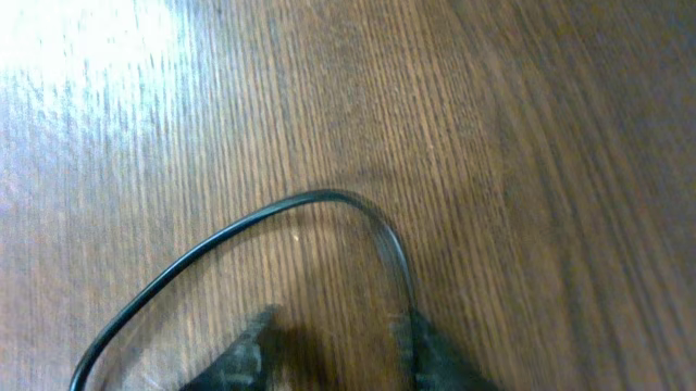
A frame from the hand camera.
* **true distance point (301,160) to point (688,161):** 0.122 m
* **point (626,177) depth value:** 0.109 m
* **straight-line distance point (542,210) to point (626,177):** 0.030 m
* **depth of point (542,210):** 0.107 m
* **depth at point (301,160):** 0.111 m
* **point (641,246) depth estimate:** 0.104 m
